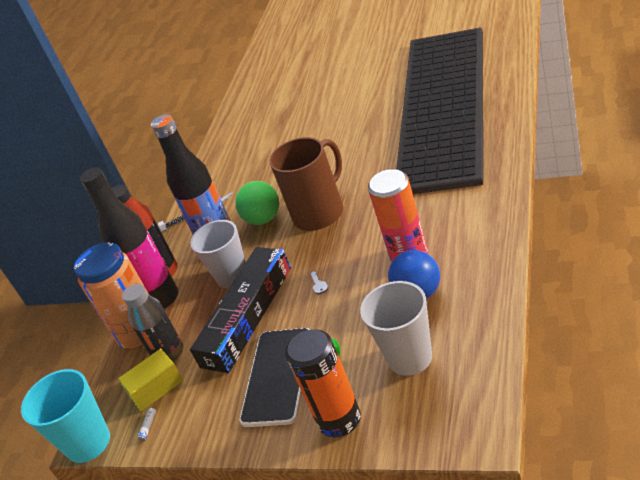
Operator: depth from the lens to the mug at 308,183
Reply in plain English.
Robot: I'd estimate 4.2 feet.
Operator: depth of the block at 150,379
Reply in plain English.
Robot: I'd estimate 3.7 feet.
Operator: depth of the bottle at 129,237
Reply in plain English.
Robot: I'd estimate 3.9 feet.
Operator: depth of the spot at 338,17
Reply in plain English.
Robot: I'd estimate 5.9 feet.
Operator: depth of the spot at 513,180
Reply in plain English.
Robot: I'd estimate 4.2 feet.
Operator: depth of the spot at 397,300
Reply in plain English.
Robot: I'd estimate 3.5 feet.
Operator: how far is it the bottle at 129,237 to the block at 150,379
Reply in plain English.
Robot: It's about 0.6 feet.
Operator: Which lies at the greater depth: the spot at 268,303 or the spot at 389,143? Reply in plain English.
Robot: The spot at 389,143 is more distant.
